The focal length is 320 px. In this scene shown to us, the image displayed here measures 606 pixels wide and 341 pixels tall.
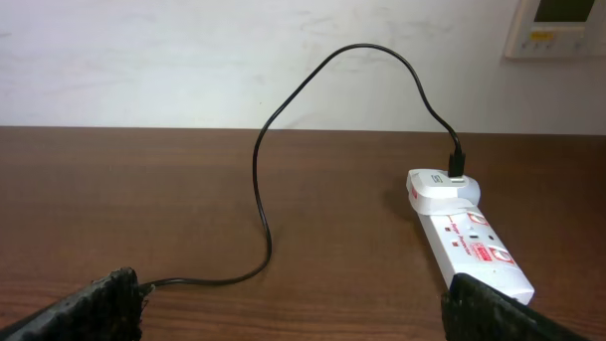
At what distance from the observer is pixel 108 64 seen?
0.565 metres

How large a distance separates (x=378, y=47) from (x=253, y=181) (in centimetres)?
31.0

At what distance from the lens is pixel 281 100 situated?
59.7 centimetres

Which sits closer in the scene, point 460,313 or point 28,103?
point 460,313

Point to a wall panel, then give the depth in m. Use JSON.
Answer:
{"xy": [563, 19], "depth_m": 0.513}

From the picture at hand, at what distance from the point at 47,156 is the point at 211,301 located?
438 mm

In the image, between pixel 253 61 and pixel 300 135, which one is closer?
pixel 253 61

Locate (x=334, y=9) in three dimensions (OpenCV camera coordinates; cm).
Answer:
(5.2, -26.1, 51.9)

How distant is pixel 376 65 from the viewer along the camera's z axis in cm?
56.4

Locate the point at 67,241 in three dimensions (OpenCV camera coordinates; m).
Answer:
(-0.263, 0.079, 0.351)

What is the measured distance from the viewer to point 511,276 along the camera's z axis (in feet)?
0.934

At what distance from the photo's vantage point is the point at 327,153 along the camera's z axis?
0.540 metres

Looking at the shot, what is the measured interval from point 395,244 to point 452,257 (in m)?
0.065

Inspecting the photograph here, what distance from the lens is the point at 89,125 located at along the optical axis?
0.625 metres

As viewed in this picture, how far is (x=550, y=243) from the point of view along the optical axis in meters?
0.361

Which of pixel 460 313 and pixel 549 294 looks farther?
pixel 549 294

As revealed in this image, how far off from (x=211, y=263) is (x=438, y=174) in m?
0.264

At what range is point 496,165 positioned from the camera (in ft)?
1.693
